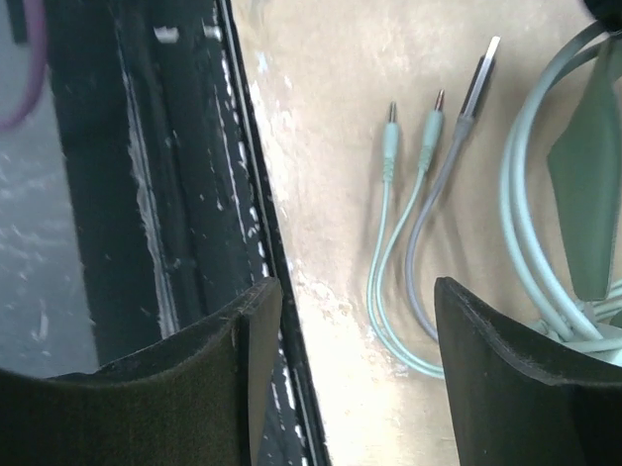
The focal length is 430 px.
farther from viewpoint the spot at pixel (x=44, y=233) vs the spot at pixel (x=605, y=18) = the spot at pixel (x=44, y=233)
dist the spot at pixel (x=605, y=18) to the spot at pixel (x=347, y=59) = 14.5 centimetres
nearer item, the spot at pixel (x=152, y=157) vs the spot at pixel (x=591, y=197) = the spot at pixel (x=591, y=197)
camera-to-spot at pixel (x=347, y=59) distance = 24.8 centimetres
the spot at pixel (x=588, y=281) depth = 16.8 centimetres
depth of the spot at pixel (x=283, y=69) = 25.7 centimetres
